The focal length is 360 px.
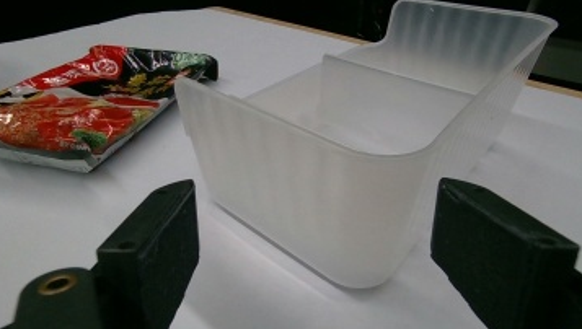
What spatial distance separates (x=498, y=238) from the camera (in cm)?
7.5

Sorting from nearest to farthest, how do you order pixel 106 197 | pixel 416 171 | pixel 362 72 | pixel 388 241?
pixel 416 171
pixel 388 241
pixel 106 197
pixel 362 72

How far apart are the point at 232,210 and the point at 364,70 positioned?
142mm

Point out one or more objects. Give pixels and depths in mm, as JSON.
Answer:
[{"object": "bin", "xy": [331, 183], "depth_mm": 134}, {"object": "packet", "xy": [69, 109], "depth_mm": 260}]

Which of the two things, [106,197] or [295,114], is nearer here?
[106,197]

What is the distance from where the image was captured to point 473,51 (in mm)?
286

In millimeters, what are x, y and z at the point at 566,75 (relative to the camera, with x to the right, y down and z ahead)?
(1108, -357, 1447)

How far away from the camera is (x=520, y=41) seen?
0.260 metres

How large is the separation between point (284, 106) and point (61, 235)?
17.0cm

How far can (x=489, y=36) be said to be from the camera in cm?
27.5

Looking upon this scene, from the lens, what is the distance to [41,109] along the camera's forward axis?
257 millimetres

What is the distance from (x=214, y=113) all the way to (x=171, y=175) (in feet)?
0.385

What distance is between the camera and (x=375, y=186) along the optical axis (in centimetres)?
12.6

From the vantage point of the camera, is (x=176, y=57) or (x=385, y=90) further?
(x=176, y=57)

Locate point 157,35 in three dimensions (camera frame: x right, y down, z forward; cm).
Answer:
(-19.7, -19.1, 52.3)

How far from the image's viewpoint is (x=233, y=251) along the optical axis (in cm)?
20.2

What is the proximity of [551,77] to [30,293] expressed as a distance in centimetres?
188.7

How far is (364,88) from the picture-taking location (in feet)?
0.890
